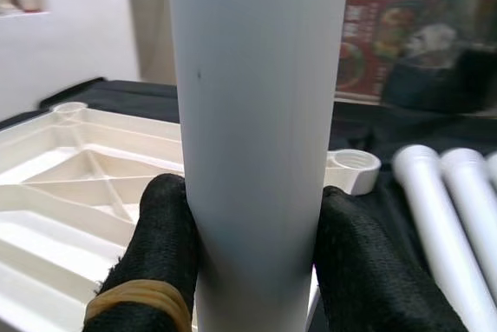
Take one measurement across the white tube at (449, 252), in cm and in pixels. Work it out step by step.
Real span: about 3.8 cm
Edge pixels: (428, 260), (469, 245)
Span in the image = sqrt((469 - 428)^2 + (260 - 245)^2) = 44 px
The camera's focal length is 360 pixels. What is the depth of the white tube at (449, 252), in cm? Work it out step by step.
Distance from the camera = focal length * real span / span in the image = 360 * 3.8 / 44 = 31.1 cm
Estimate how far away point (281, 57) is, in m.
0.061
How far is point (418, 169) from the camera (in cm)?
39.6
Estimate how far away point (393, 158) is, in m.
0.465
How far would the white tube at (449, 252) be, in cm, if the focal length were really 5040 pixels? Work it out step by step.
Distance from the camera = focal length * real span / span in the image = 5040 * 3.8 / 44 = 435.3 cm
